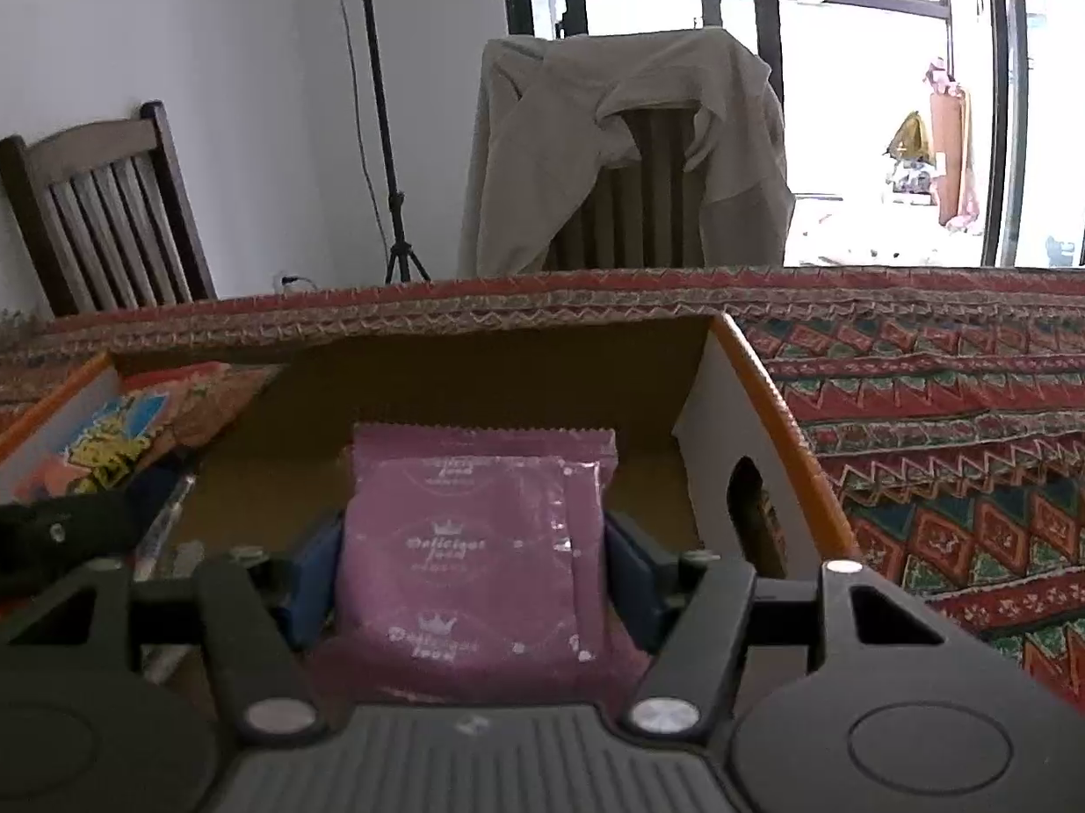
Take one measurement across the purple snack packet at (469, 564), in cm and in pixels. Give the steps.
Physical span ≈ 5.0 cm
Edges: (339, 560), (605, 569)
Span in the image = √((605 − 339)² + (569 − 560)²) = 266 px
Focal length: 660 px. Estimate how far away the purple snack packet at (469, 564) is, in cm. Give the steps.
Depth = focal length × physical span / span in the image = 660 × 5.0 / 266 = 12.4 cm
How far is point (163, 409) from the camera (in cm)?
20.5
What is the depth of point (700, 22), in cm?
163.7
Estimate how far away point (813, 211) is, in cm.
308.4
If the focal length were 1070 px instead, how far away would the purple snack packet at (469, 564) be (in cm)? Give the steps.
Depth = focal length × physical span / span in the image = 1070 × 5.0 / 266 = 20.1 cm
